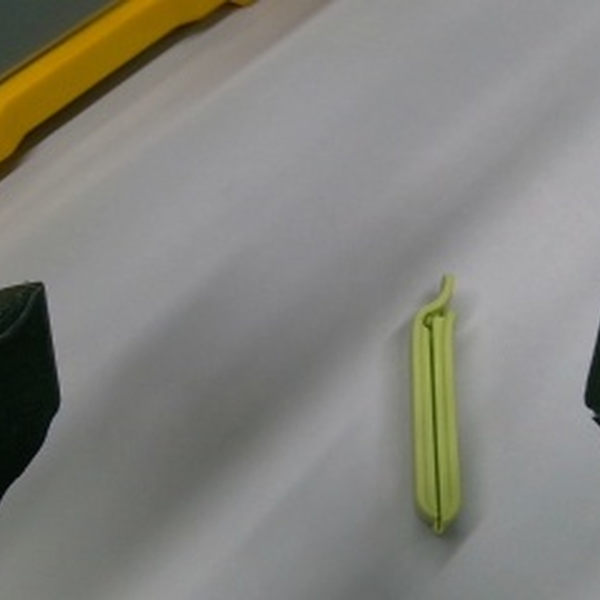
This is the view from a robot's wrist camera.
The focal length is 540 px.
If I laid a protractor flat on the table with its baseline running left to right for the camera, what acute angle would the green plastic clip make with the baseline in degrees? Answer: 85
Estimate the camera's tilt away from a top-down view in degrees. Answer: 28
